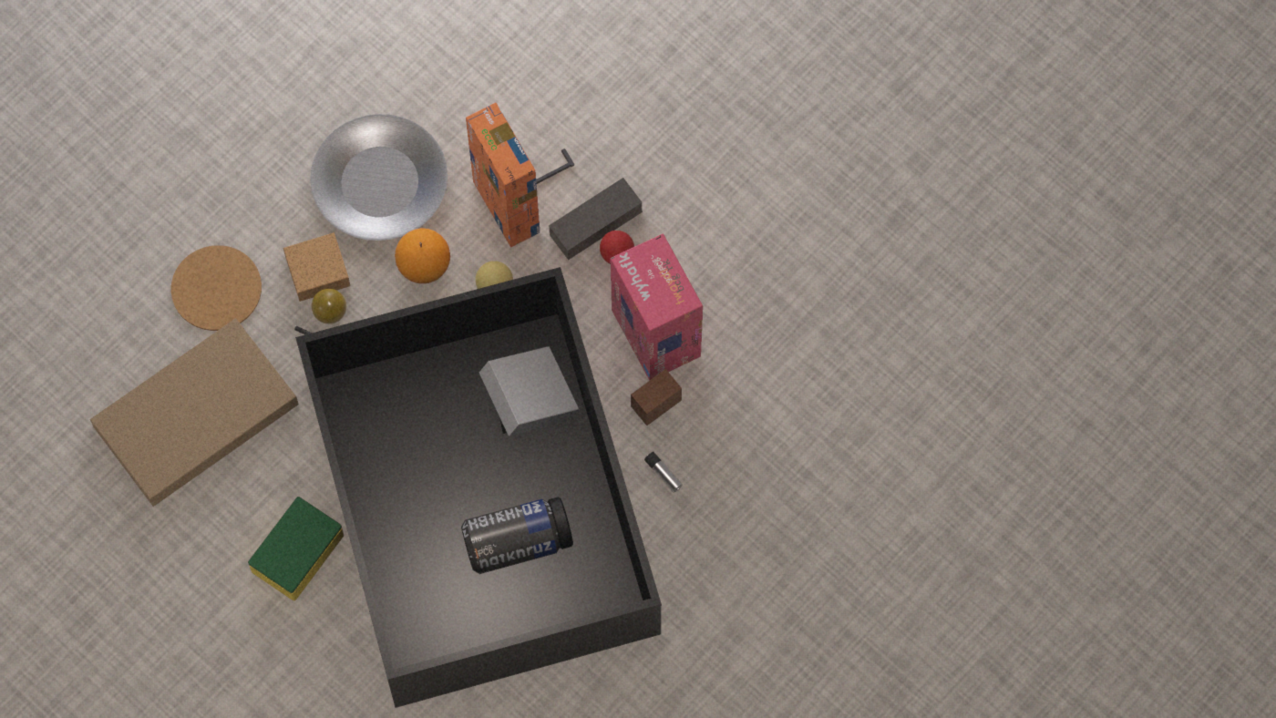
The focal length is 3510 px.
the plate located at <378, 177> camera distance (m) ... 4.0
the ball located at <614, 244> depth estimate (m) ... 3.9
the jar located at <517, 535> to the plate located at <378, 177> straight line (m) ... 0.5
